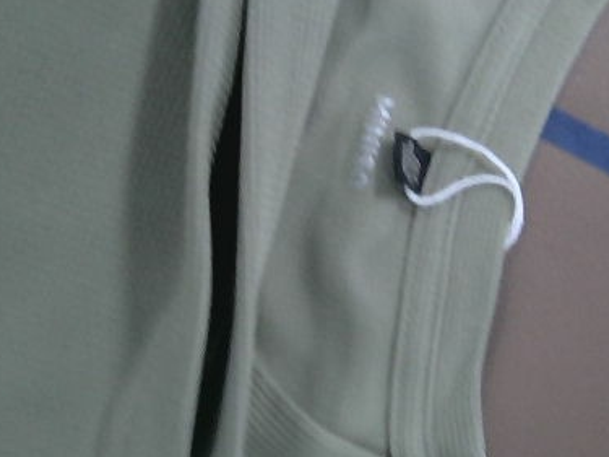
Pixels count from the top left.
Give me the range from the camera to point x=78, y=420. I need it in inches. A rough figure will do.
7 in.

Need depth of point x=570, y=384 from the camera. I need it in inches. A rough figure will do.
8 in.

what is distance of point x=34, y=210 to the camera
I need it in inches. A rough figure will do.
7 in.

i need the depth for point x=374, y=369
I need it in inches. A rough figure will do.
8 in.

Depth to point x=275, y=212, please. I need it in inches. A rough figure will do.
7 in.

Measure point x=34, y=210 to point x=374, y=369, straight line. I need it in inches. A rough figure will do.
4 in.

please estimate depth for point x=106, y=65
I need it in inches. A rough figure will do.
7 in.

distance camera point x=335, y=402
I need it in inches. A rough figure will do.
7 in.

